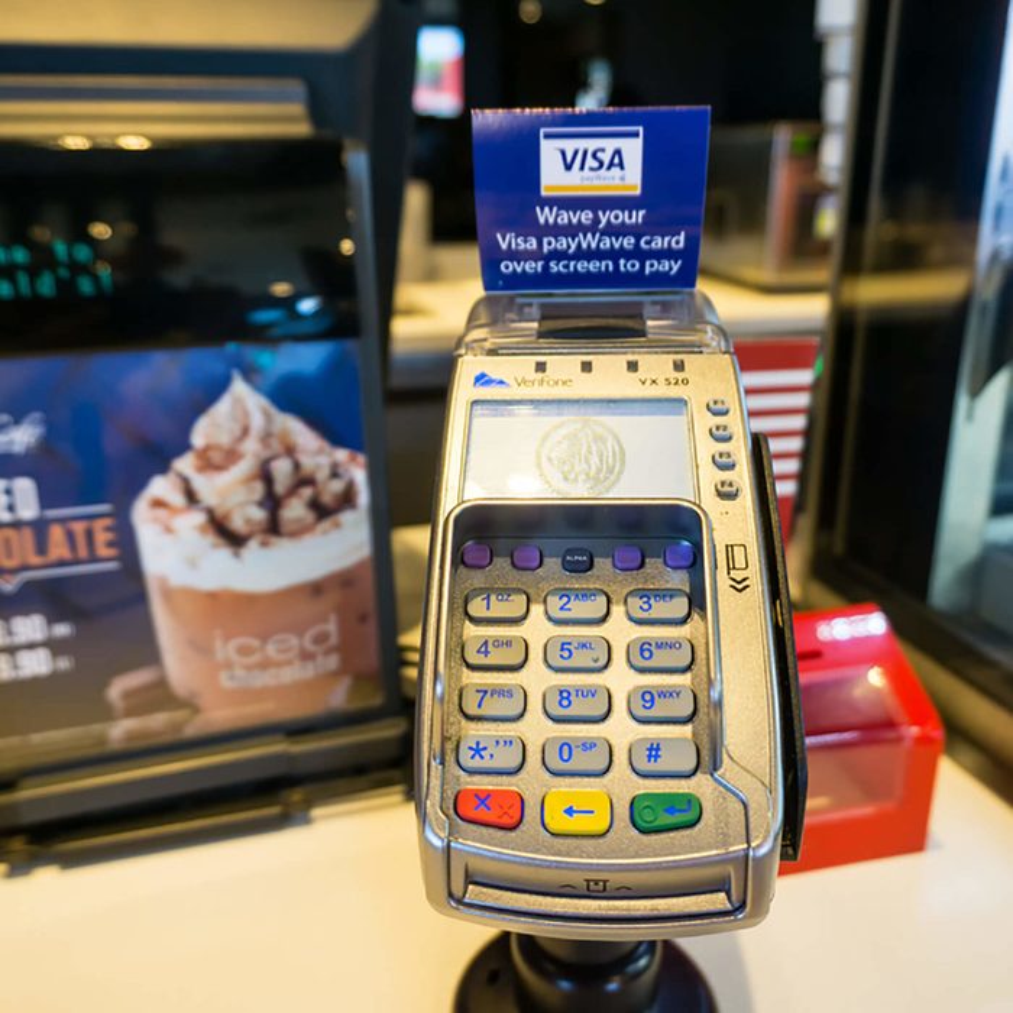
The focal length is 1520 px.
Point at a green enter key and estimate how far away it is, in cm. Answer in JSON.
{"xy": [664, 811], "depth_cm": 41.7}
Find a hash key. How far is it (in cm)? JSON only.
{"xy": [664, 757], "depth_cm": 42.6}
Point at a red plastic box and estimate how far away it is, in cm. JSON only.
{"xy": [863, 741], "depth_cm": 55.1}
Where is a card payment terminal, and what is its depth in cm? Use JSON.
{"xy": [604, 631], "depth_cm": 44.9}
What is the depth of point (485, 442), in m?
0.467
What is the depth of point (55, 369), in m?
0.532
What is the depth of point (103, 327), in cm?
53.4
